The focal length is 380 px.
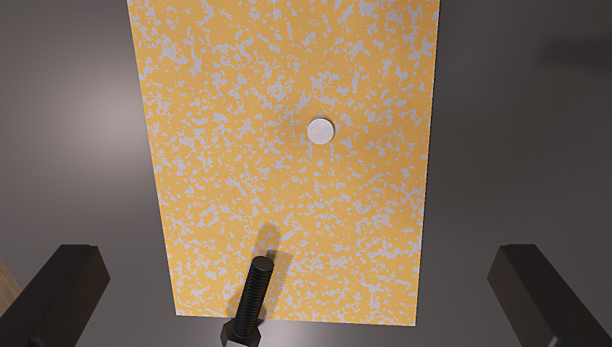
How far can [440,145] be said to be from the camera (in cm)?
29.0

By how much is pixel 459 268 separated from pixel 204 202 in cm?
22.2

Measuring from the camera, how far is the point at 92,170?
32.6 centimetres

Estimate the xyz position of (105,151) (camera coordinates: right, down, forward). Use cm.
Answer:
(-16.9, -1.8, 31.9)

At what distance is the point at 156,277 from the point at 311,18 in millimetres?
265

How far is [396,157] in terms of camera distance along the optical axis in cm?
29.4

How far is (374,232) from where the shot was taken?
0.316 metres

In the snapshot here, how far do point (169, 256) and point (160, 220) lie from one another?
0.118 feet

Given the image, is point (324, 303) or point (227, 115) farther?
point (324, 303)

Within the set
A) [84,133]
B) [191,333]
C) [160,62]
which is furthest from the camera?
[191,333]

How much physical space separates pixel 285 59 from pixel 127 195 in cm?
18.1

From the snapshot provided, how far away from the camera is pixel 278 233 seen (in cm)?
32.5

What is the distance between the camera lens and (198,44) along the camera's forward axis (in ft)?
0.927

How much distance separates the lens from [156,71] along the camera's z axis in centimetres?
29.2

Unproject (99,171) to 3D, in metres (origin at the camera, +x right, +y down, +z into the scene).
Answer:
(-0.176, -0.002, 0.325)

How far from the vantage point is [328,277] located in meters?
0.334

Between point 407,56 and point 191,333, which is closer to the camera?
point 407,56
